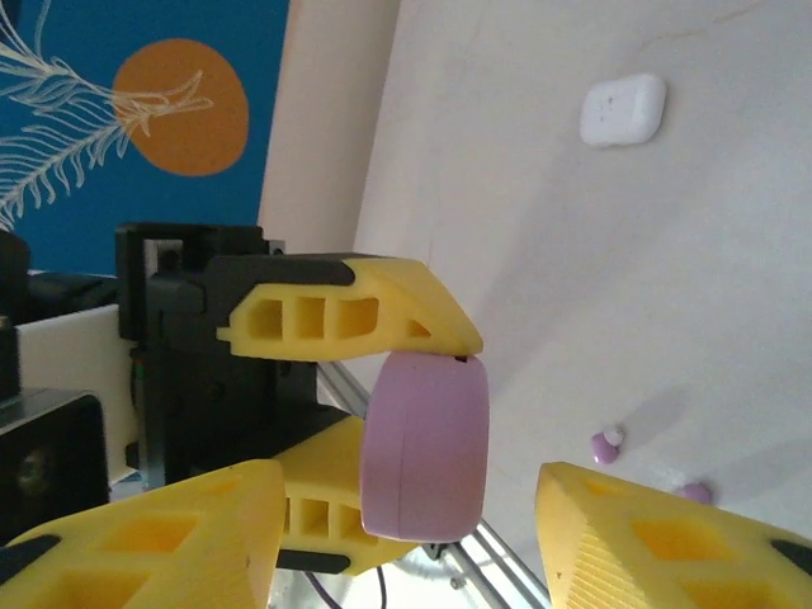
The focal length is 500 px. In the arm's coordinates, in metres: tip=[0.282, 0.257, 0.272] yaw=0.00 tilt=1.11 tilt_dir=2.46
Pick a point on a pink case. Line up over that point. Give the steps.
Pink case: pixel (424, 456)
Where the gripper would land: (472, 474)
Error right in the picture ≈ -0.007 m
Error up in the picture ≈ 0.003 m
Picture right, in the arm's axes = (cos(yaw), sin(yaw)) = (cos(0.00), sin(0.00)) = (1.000, 0.000)
Picture up, in the arm's axes = (-sin(yaw), cos(yaw)) = (0.000, 1.000)
Move = error right * picture right + error up * picture up = -0.007 * (1.000, 0.000) + 0.003 * (0.000, 1.000) = (-0.007, 0.003) m
Goal = tip + move = (0.282, 0.257) + (-0.007, 0.003) = (0.275, 0.260) m
Length of the move = sqrt((-0.007)^2 + 0.003^2) = 0.008 m
Lined up before the move (within 0.02 m)? 0.008 < 0.02, so yes
